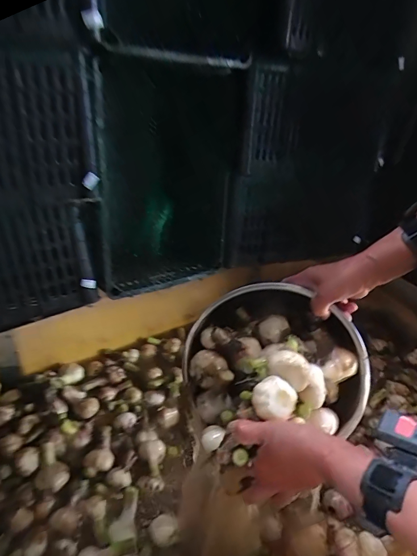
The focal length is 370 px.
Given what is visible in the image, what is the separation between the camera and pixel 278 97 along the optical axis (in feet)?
2.52

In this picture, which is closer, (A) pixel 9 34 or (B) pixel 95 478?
(A) pixel 9 34

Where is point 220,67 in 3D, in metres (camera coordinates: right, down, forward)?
(0.022, -0.376, 0.669)

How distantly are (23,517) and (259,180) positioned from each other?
78.4cm

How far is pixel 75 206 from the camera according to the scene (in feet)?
2.15

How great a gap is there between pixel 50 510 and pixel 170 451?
8.76 inches

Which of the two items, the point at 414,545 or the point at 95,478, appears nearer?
the point at 414,545

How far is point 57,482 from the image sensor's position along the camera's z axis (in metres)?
0.67

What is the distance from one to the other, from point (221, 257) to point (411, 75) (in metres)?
0.63

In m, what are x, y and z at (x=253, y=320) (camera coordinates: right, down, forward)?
(0.072, 0.068, 0.606)

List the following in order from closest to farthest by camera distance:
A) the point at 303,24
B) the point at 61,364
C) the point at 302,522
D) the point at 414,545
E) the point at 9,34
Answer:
the point at 414,545, the point at 9,34, the point at 302,522, the point at 303,24, the point at 61,364

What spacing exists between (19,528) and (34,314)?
35.5 cm

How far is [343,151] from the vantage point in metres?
0.91

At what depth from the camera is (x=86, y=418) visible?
78.3 cm

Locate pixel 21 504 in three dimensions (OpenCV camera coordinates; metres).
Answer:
(-0.323, 0.390, 0.645)

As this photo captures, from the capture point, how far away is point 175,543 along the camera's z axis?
2.009 feet

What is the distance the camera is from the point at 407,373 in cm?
100.1

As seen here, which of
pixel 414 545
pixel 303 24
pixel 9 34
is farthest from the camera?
pixel 303 24

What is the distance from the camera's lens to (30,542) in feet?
1.94

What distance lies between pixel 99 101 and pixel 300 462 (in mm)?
644

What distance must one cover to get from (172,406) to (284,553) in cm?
35.0

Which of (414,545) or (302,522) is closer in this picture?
(414,545)

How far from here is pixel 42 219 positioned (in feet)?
2.16
